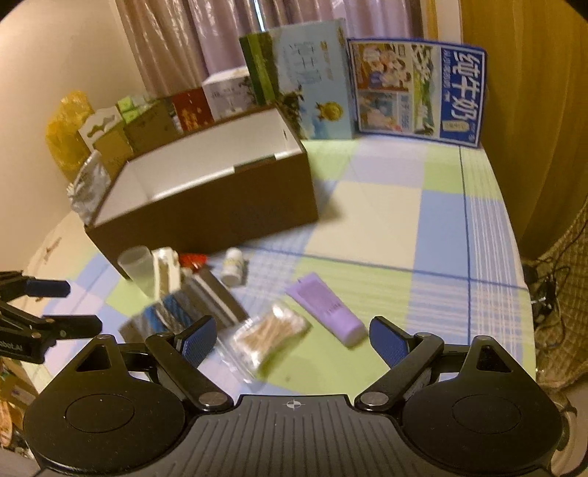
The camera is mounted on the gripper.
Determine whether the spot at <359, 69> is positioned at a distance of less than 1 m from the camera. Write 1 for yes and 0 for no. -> 1
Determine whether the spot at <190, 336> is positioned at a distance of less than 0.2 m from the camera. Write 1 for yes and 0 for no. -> 1
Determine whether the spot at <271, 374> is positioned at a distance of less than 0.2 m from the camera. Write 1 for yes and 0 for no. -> 0
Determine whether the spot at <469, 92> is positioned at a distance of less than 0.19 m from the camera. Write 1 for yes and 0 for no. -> 0
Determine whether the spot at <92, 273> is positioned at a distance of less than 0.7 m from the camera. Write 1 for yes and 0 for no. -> 1
